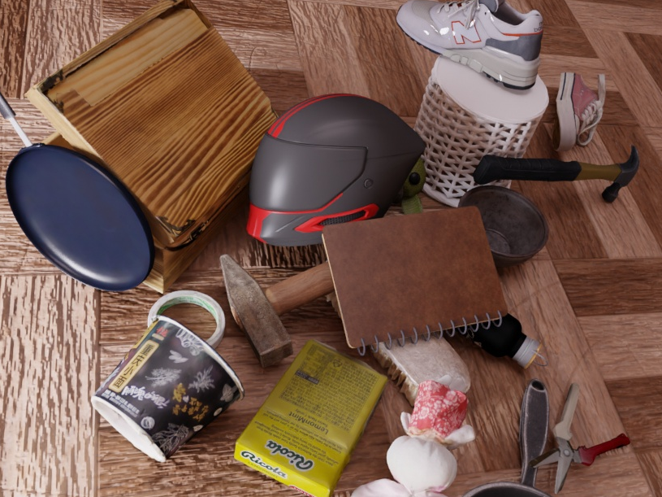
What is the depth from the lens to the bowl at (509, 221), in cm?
114.8
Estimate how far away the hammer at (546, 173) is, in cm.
119.9
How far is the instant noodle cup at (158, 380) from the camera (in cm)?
82.0
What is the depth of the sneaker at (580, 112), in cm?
138.2
